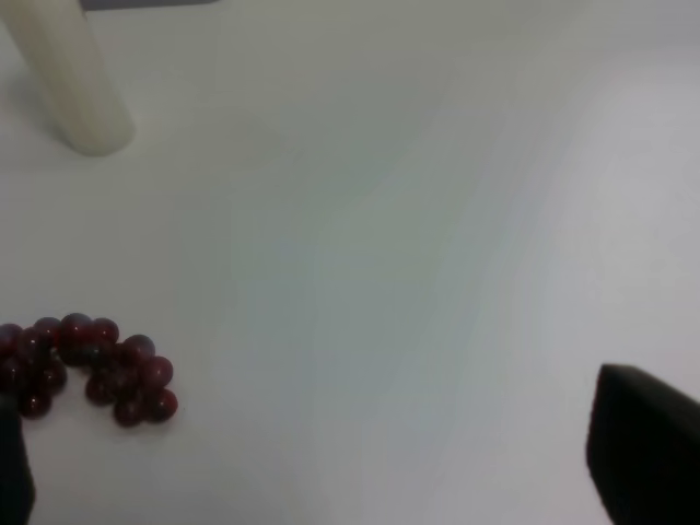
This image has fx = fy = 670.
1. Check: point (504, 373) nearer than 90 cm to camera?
Yep
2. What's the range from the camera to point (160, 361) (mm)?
About 373 mm
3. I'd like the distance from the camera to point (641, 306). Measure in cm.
About 40 cm
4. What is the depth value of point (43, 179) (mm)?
About 491 mm
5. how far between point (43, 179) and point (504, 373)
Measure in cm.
About 35 cm
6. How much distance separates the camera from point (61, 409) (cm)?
About 39 cm
